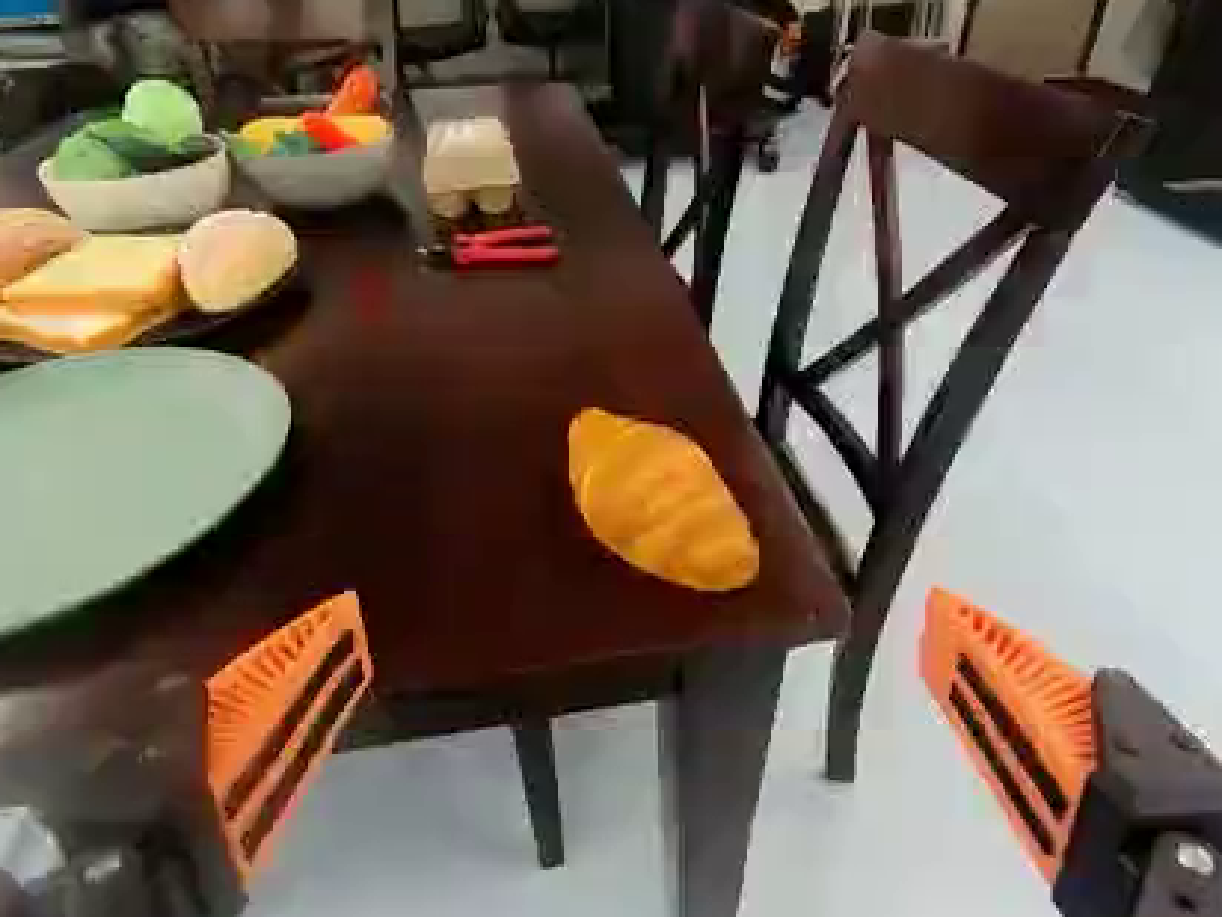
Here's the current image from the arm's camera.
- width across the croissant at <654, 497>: 6.5 cm
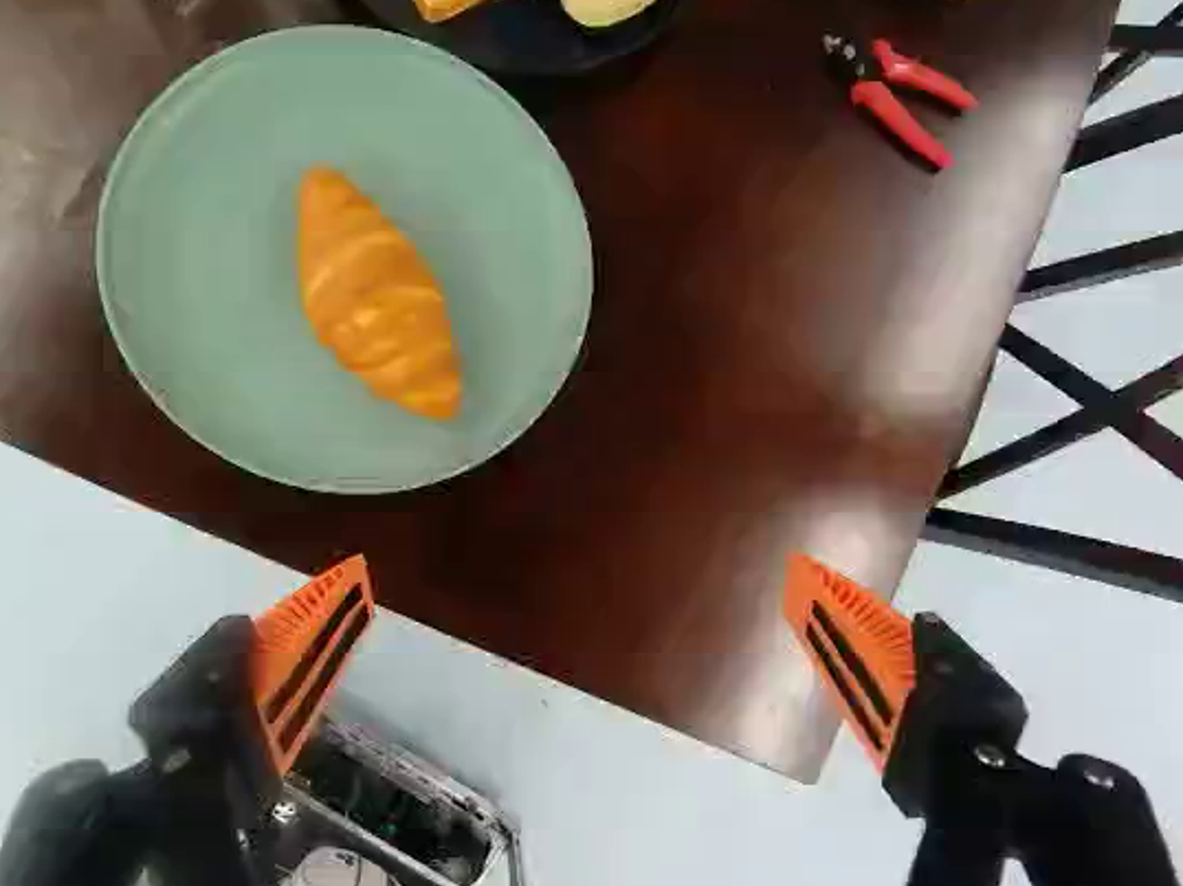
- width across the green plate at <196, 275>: 25.5 cm
